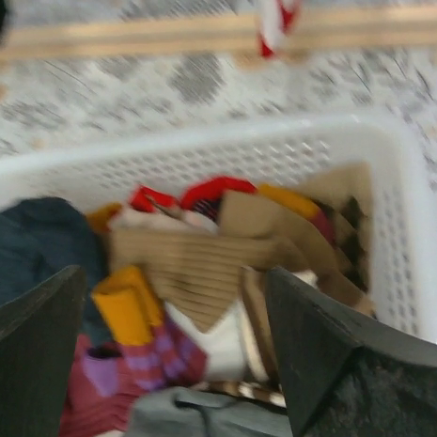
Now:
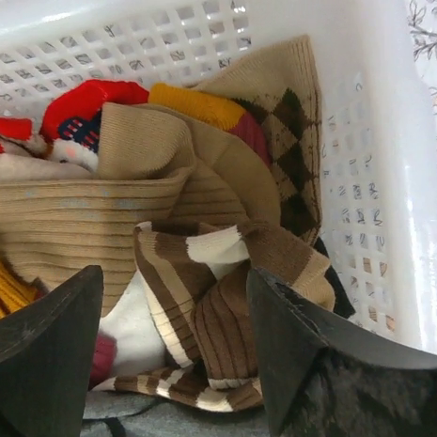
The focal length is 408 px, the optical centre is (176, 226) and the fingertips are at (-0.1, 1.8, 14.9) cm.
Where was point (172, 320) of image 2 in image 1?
[258, 342]
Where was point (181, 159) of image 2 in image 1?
[276, 231]
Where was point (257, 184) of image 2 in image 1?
[324, 257]
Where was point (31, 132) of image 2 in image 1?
[172, 203]
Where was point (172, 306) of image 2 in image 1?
[259, 330]
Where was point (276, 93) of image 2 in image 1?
[342, 198]
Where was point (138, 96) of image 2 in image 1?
[250, 189]
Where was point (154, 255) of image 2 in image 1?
[253, 288]
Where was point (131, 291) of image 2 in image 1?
[228, 317]
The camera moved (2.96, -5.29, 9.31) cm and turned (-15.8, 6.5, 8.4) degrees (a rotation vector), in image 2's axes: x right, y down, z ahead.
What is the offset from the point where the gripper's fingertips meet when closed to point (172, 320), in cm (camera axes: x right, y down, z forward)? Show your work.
Match in image 1: (258, 342)
Lens distortion: small
Corrected for the turn = (258, 342) rotated by (15.8, -6.5, -8.4) degrees = (216, 217)
Disparity in y = 217 - 320 = -103 px
Pixels from centre = 217 - 226 = -9 px
Depth = (focal length * move down - pixels from centre * move ahead) / disparity = (408 * (-5.29) - (-9) * 9.31) / (-103) = (-2158.32 - (-83.79)) / (-103) = -2074.53 / (-103) = 20.1 cm
Right of the camera = (x - centre x) * depth / focal length = (172 - 176) * 20.1 / 408 = -0.2 cm
Down from the camera = (y - centre y) * depth / focal length = (320 - 226) * 20.1 / 408 = 4.6 cm
Offset = (right, down, depth) - fingertips = (-0.2, 4.6, 20.1) - (-0.1, 1.8, 14.9) = (-0.1, 2.8, 5.2) cm
Is that point where the fingertips would close? no
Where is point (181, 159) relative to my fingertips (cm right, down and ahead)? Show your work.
Match in image 1: (276, 231)
Lens distortion: small
Corrected for the turn = (276, 231) rotated by (15.8, -6.5, -8.4) degrees = (222, 106)
Disparity in y = 106 - 159 = -53 px
Pixels from centre = 106 - 226 = -120 px
Depth = (focal length * move down - pixels from centre * move ahead) / disparity = (408 * (-5.29) - (-120) * 9.31) / (-53) = (-2158.32 - (-1117.2)) / (-53) = -1041.12 / (-53) = 19.6 cm
Right of the camera = (x - centre x) * depth / focal length = (181 - 176) * 19.6 / 408 = 0.2 cm
Down from the camera = (y - centre y) * depth / focal length = (159 - 226) * 19.6 / 408 = -3.2 cm
Offset = (right, down, depth) - fingertips = (0.2, -3.2, 19.6) - (-0.1, 1.8, 14.9) = (0.3, -5.0, 4.7) cm
Is that point where the fingertips would close? no
